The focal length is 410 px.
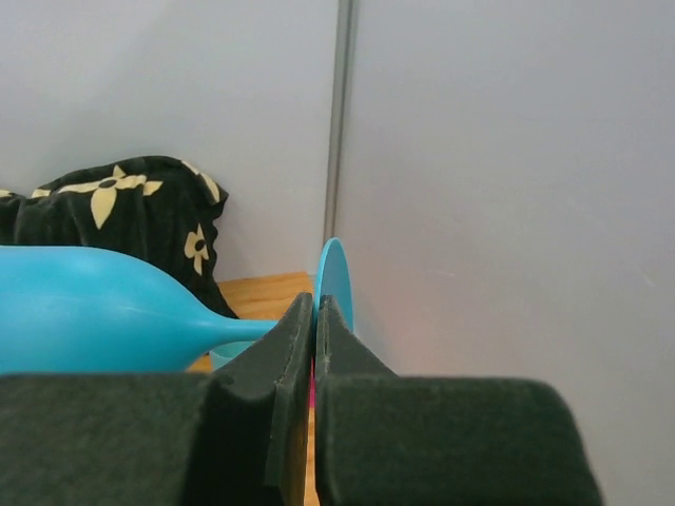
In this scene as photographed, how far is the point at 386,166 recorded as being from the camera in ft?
2.299

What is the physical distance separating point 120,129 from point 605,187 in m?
0.790

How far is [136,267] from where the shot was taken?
0.182m

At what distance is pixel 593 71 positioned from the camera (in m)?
0.322

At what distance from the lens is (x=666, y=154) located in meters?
0.279

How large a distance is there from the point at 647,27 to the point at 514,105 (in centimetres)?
13.0

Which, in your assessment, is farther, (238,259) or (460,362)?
(238,259)

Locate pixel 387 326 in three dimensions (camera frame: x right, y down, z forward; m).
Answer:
(0.100, 0.143, 0.772)

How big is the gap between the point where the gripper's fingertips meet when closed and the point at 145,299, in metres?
0.074

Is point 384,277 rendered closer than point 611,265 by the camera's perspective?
No

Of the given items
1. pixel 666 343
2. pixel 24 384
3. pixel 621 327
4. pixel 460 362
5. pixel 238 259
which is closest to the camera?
pixel 24 384

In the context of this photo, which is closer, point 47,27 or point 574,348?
point 574,348

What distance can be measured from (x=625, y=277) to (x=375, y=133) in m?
0.496

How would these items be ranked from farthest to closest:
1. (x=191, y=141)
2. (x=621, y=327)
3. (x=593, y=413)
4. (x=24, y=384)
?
(x=191, y=141) → (x=593, y=413) → (x=621, y=327) → (x=24, y=384)

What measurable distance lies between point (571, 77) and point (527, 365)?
0.923 feet

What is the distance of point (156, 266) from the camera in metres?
0.692

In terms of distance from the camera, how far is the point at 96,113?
2.459 feet

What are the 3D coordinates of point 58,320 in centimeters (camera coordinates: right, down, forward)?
(-10.4, 2.7, 15.3)

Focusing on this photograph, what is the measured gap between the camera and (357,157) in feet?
2.701

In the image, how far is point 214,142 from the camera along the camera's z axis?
33.12 inches

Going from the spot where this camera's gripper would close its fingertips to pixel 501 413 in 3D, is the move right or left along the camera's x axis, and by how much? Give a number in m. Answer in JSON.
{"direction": "right", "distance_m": 0.019}

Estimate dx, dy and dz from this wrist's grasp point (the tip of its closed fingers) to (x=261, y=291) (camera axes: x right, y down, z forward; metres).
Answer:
(-0.171, 0.080, 0.849)

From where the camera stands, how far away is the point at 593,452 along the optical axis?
36.4 centimetres

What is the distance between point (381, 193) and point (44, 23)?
0.620 m

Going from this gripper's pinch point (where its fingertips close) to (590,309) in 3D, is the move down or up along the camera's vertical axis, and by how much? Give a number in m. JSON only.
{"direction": "down", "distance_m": 0.031}

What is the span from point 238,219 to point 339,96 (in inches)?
13.91

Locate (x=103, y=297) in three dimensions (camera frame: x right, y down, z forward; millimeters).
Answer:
(-92, 19, 162)
